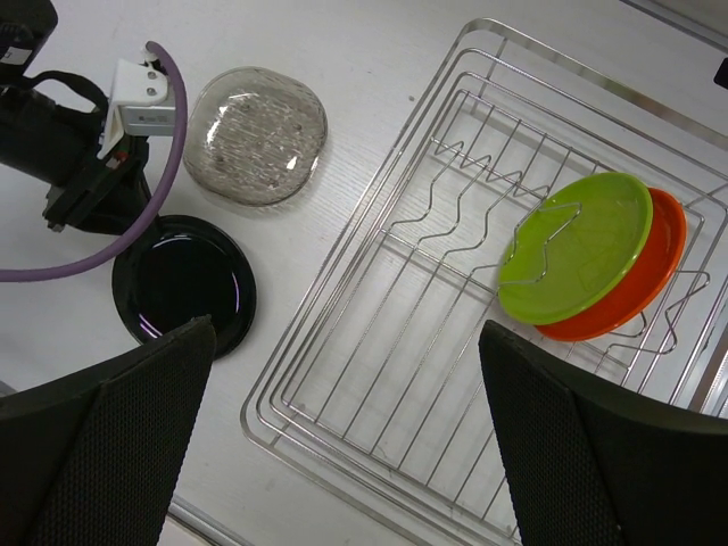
Straight-line distance, the rack at column 354, row 222 to the spot at pixel column 342, row 305: 88 mm.
The camera depth at the spot at pixel column 633, row 224 is 331 mm.
From the lens, the spot at pixel column 84, row 295 is about 468 mm away.
From the viewpoint of this photo, the spot at pixel column 659, row 208 is 340 mm away.
The z-distance from the camera to the rack at column 354, row 222 is 470 mm.
From the viewpoint of this photo, the spot at pixel column 2, row 291 is 471 mm away.
